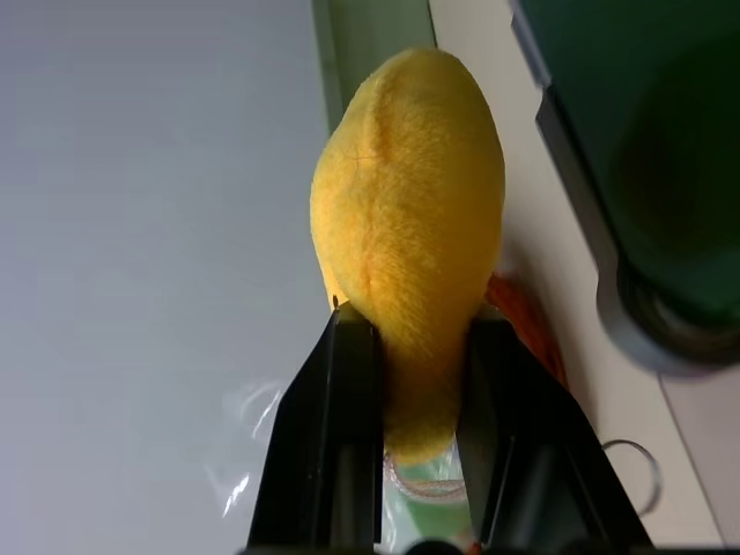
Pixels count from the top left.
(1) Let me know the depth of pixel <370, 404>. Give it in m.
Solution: 0.062 m
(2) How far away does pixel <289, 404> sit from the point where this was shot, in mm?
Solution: 65 mm
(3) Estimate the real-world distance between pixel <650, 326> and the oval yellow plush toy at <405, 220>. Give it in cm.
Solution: 7.7 cm
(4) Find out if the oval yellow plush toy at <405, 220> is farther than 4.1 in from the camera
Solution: no
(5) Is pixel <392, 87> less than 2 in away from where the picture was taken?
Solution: no
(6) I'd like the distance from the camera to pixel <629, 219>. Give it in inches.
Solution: 4.7 in
